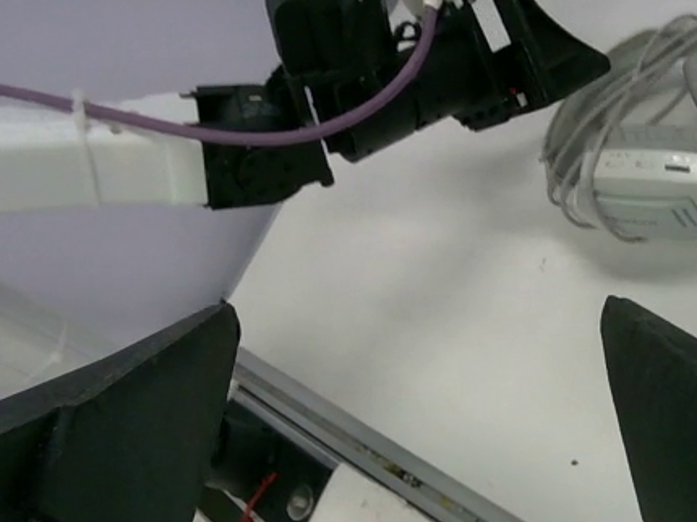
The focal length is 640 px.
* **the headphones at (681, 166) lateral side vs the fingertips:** right
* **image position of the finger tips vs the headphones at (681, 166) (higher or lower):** lower
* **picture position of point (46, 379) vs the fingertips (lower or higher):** lower
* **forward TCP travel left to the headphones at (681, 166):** 206 millimeters
